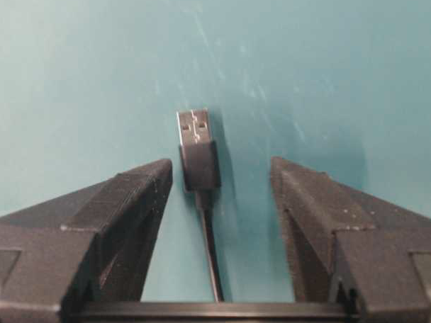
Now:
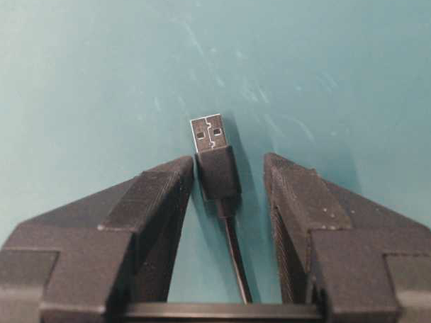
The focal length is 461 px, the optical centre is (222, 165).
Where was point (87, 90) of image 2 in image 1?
[36, 105]
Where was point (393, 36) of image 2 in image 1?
[310, 78]
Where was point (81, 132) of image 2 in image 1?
[27, 144]
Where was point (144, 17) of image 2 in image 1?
[94, 44]
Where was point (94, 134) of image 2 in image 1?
[39, 146]
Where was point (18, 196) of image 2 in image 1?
out of view
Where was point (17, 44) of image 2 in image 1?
out of view
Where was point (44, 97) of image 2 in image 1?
out of view
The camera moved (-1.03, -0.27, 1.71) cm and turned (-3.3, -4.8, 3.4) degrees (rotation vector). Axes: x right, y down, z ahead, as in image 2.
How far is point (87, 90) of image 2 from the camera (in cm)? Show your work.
Same point in image 1: (36, 105)
Lens distortion: small
With the camera's turn undone = (36, 105) rotated by (3.3, 4.8, -3.4) degrees = (74, 90)
Parallax in x = 74 - 87 = -13 px
Pixels from centre = 74 - 222 = -148 px
Depth = (focal length * move right - pixels from centre * move ahead) / parallax = (461 * (-1.03) - (-148) * 1.71) / (-13) = (-474.83 - (-253.08)) / (-13) = -221.75 / (-13) = 17.1 cm
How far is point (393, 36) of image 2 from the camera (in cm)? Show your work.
Same point in image 1: (310, 78)
Lens distortion: small
With the camera's turn undone = (310, 78) rotated by (3.3, 4.8, -3.4) degrees = (346, 42)
Parallax in x = 346 - 393 = -47 px
Pixels from centre = 346 - 222 = 124 px
Depth = (focal length * move right - pixels from centre * move ahead) / parallax = (461 * (-1.03) - 124 * 1.71) / (-47) = (-474.83 - 212.04) / (-47) = -686.87 / (-47) = 14.6 cm
